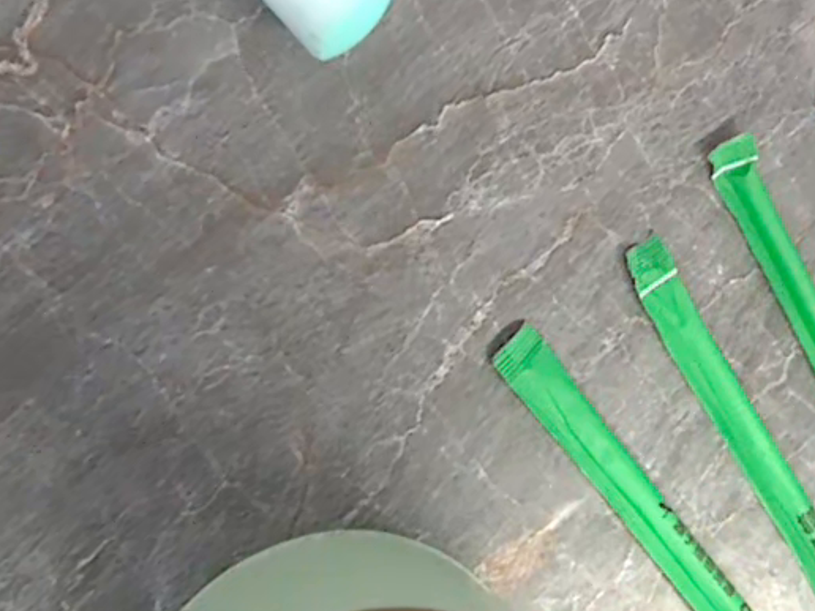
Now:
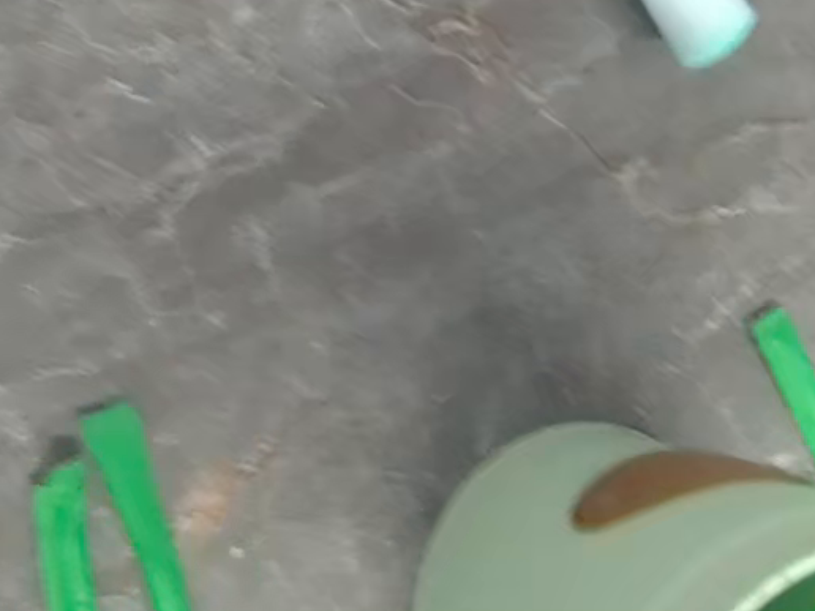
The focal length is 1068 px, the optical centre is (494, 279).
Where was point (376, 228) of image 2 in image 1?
out of view
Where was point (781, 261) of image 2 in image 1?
[518, 267]
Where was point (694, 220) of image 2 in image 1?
[393, 244]
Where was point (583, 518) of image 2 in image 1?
out of view
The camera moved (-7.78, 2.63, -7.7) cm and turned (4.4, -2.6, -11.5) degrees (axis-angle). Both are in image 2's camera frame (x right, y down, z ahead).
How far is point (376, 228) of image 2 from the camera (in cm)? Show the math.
Same point in image 1: out of view, so can't triangulate
Depth ≈ 31.5 cm
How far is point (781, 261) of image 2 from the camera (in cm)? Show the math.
Same point in image 1: (518, 267)
Lens distortion: small
Without the rotation = (518, 267) rotated by (-4.4, 2.6, 11.5) degrees = (560, 359)
Disparity in x = 560 - 781 = -221 px
Pixels from centre = 560 - 494 = 66 px
Depth = (focal length × move right - pixels from centre × move ahead) / disparity = (1068 × (-7.78) - 66 × (-7.7)) / (-221) = (-8309.04 - (-508.2)) / (-221) = -7800.84 / (-221) = 35.3 cm
